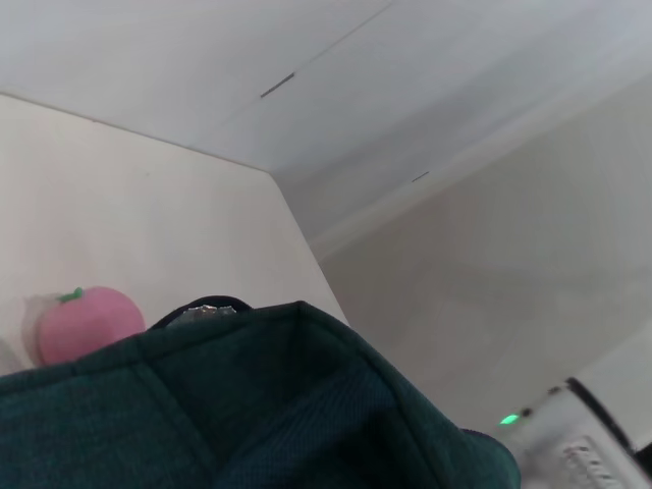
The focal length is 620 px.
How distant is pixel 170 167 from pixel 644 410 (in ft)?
4.323

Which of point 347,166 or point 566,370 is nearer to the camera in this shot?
point 347,166

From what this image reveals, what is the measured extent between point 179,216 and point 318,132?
0.912 ft

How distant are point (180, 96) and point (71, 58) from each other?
0.130 meters

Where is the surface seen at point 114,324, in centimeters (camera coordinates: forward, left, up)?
(38.0, 12.5, -4.7)

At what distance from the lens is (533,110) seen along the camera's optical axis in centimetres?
119.0

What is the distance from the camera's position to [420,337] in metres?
1.556

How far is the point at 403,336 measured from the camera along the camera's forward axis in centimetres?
156.6

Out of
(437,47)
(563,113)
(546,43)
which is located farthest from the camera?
(563,113)

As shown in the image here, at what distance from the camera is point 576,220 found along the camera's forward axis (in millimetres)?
1454

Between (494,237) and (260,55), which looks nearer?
(260,55)

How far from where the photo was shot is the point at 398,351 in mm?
1573

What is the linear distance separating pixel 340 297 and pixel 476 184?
44.0 centimetres

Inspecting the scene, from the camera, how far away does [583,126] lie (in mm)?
1429

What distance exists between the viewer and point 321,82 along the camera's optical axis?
0.670 meters

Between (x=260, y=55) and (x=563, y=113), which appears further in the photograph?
(x=563, y=113)

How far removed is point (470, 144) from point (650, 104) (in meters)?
0.494

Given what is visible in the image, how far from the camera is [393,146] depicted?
99.8cm

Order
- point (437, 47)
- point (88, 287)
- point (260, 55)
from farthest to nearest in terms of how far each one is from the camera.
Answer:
point (437, 47) → point (260, 55) → point (88, 287)

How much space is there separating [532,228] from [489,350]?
31.4cm

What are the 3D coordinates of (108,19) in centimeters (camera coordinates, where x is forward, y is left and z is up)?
(43.1, 14.5, 15.7)

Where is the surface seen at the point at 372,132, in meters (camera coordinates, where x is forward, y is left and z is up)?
(0.897, -0.076, 0.166)

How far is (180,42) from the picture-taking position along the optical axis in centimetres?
49.4
